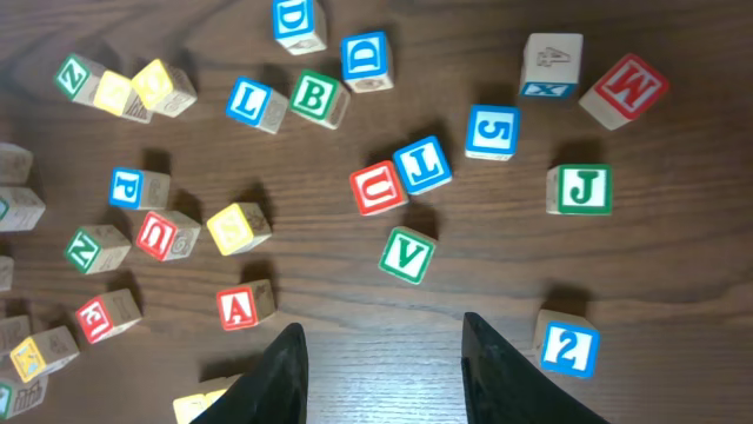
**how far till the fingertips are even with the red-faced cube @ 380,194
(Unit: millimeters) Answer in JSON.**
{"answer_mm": 166}

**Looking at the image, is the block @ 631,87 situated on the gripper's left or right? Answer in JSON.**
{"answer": "right"}

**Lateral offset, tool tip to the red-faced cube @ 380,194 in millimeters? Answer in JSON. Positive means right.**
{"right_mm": 4}

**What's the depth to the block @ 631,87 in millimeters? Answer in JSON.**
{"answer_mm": 221}

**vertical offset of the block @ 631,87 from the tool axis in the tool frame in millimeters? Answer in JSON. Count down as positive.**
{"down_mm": -44}

